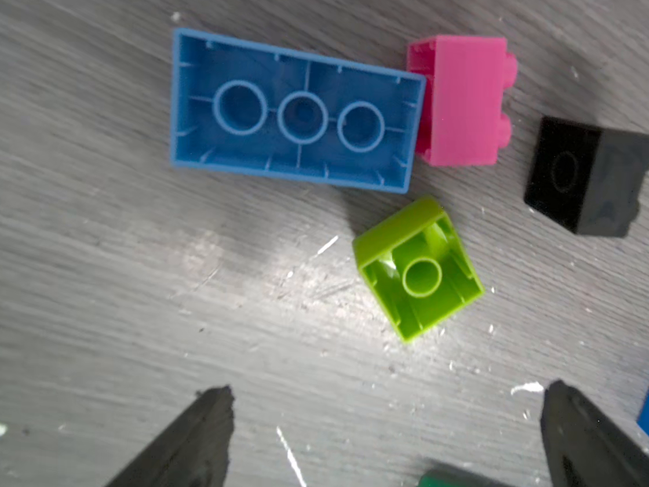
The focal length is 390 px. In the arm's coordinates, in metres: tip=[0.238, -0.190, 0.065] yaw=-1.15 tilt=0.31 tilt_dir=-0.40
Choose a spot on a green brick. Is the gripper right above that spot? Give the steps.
Green brick: pixel (414, 263)
Spot straight below the gripper: (350, 297)
Gap right in the image ~ 0.017 m
Gap up in the image ~ 0.021 m
Image right, in the arm's axes = (cos(yaw), sin(yaw)) = (cos(-1.15), sin(-1.15)) = (0.408, -0.913)
Image up, in the arm's axes = (-sin(yaw), cos(yaw)) = (0.913, 0.408)
Move = gap right * image right + gap up * image up = 0.017 * (0.408, -0.913) + 0.021 * (0.913, 0.408) = (0.026, -0.007) m
New position = tip + move = (0.238, -0.190) + (0.026, -0.007) = (0.264, -0.197) m
Length of the move = sqrt(0.026**2 + (-0.007)**2) = 0.027 m
Lined up (within 0.02 m)? 0.027 >= 0.02, so no
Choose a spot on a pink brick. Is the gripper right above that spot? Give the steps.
Pink brick: pixel (467, 67)
Spot straight below the gripper: (350, 297)
Gap right in the image ~ 0.027 m
Gap up in the image ~ 0.077 m
Image right, in the arm's axes = (cos(yaw), sin(yaw)) = (cos(-1.15), sin(-1.15)) = (0.408, -0.913)
Image up, in the arm's axes = (-sin(yaw), cos(yaw)) = (0.913, 0.408)
Move = gap right * image right + gap up * image up = 0.027 * (0.408, -0.913) + 0.077 * (0.913, 0.408) = (0.081, 0.007) m
New position = tip + move = (0.238, -0.190) + (0.081, 0.007) = (0.319, -0.183) m
Length of the move = sqrt(0.081**2 + 0.007**2) = 0.081 m
Lined up (within 0.02 m)? 0.081 >= 0.02, so no
